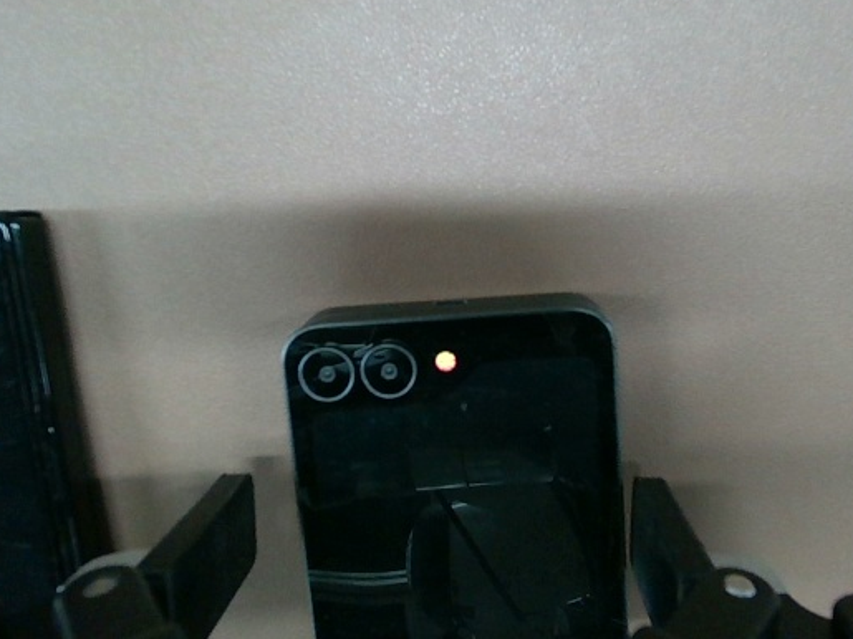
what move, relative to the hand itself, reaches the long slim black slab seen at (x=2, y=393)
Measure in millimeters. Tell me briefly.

Travel 96 mm left, 33 mm up and 22 mm back.

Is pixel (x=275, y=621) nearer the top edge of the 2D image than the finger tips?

No.

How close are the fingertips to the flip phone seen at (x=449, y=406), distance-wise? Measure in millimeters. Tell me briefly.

Approximately 43 mm.

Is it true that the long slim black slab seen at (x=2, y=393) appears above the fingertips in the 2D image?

Yes.

